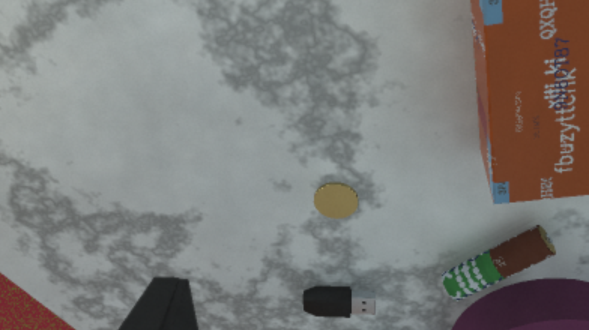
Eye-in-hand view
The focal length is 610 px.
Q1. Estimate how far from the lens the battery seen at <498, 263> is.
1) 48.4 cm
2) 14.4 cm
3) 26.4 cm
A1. 3) 26.4 cm

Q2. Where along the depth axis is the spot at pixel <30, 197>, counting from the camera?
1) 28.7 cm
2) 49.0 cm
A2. 1) 28.7 cm

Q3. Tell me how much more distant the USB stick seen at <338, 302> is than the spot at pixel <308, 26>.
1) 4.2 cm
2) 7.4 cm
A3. 2) 7.4 cm

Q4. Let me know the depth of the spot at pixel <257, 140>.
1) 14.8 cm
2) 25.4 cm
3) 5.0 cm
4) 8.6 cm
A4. 2) 25.4 cm

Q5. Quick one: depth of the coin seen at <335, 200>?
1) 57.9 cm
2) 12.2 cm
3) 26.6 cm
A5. 3) 26.6 cm

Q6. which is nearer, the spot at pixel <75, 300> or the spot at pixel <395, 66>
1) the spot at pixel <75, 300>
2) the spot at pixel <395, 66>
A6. 2) the spot at pixel <395, 66>

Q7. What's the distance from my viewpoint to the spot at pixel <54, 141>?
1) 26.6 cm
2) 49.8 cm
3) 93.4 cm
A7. 1) 26.6 cm

